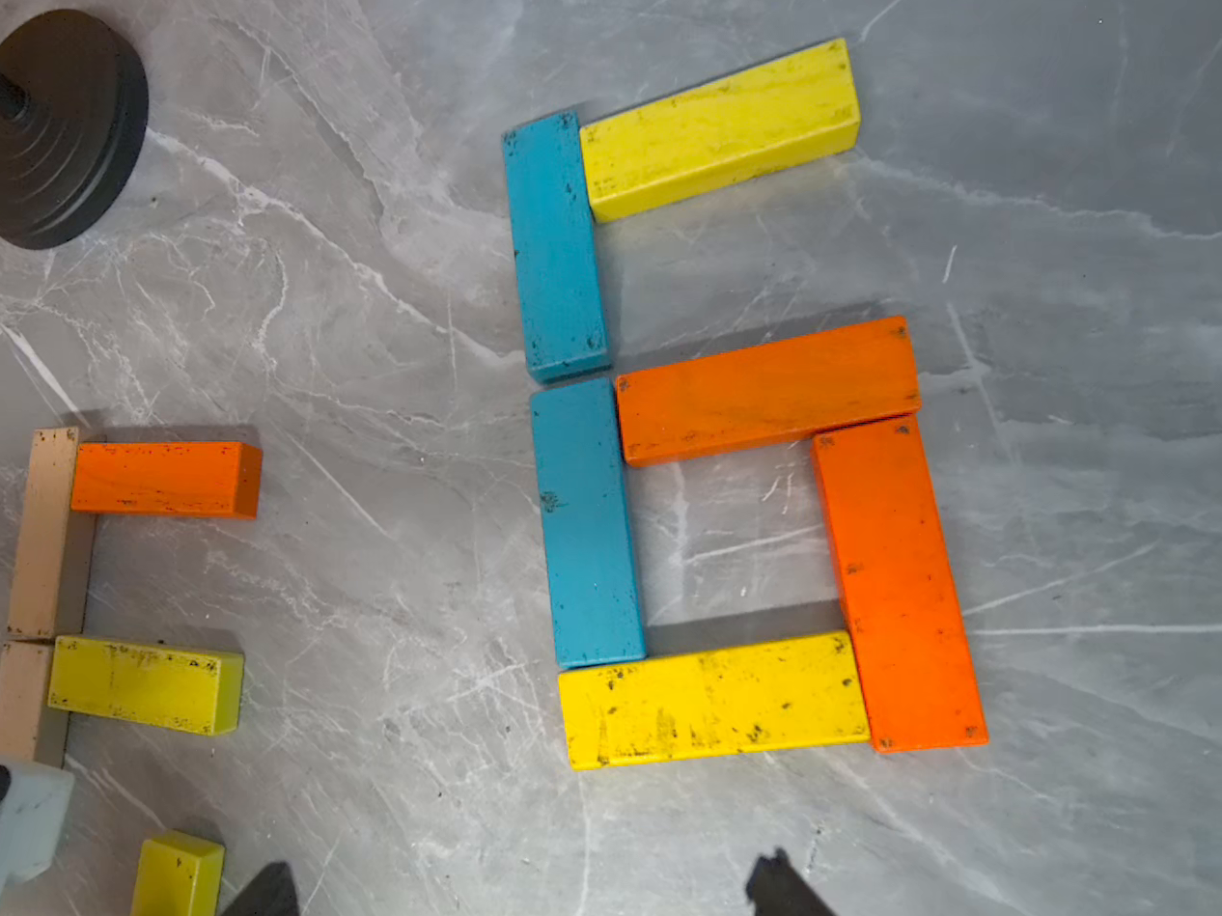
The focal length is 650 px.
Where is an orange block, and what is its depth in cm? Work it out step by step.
Position in the image: (166, 477)
Endpoints: (165, 516), (167, 442)
Span in the image = sqrt((167 - 165)**2 + (516 - 442)**2) = 74 px
Real span ~ 3.0 cm
Depth = focal length * real span / span in the image = 650 * 3.0 / 74 = 26.4 cm
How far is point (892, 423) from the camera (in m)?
0.197
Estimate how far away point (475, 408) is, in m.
0.255
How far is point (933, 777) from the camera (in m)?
0.195
